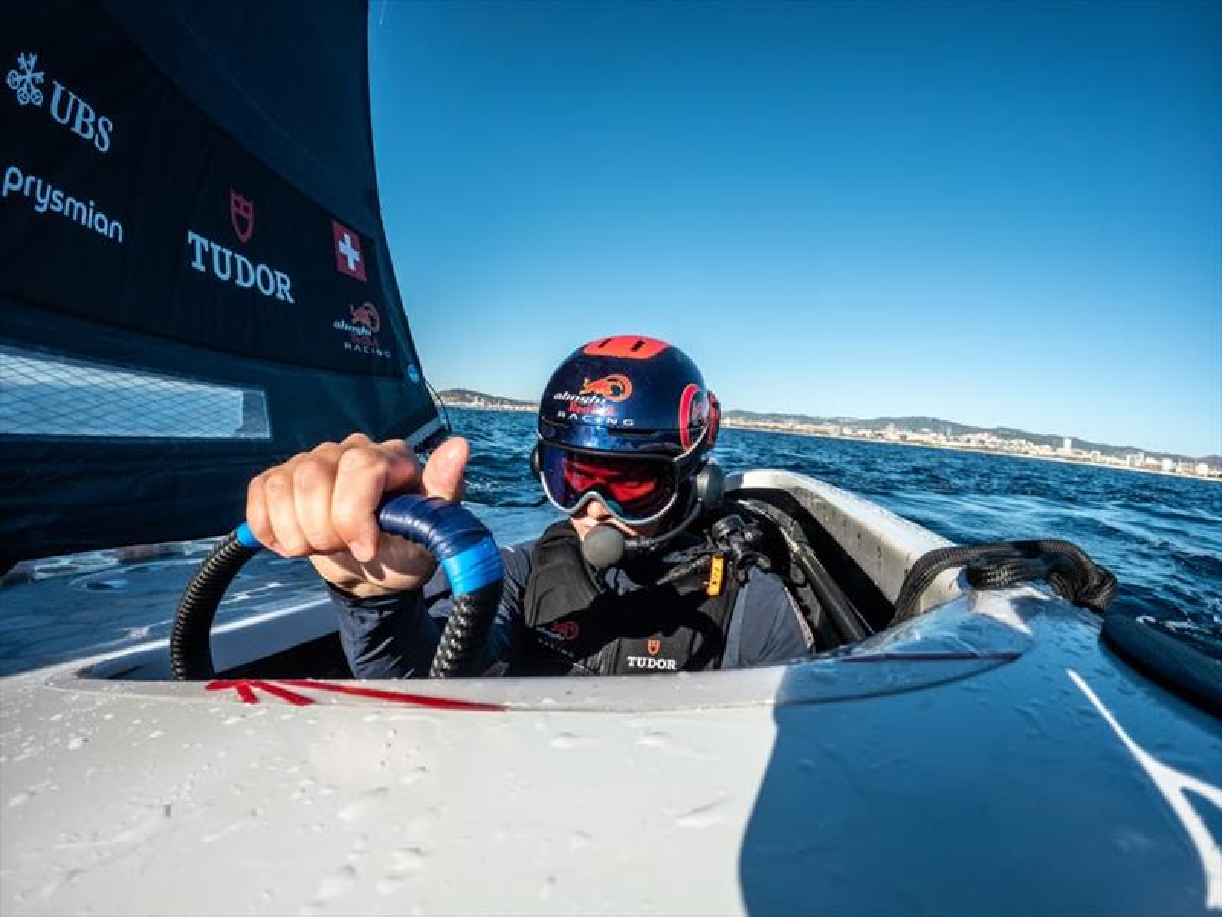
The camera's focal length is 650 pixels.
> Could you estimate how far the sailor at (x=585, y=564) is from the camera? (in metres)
0.844 m
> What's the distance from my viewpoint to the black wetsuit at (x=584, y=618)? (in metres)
0.795 m
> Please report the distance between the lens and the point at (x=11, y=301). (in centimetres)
78.2 cm
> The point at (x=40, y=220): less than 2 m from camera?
yes
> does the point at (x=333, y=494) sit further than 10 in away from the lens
yes
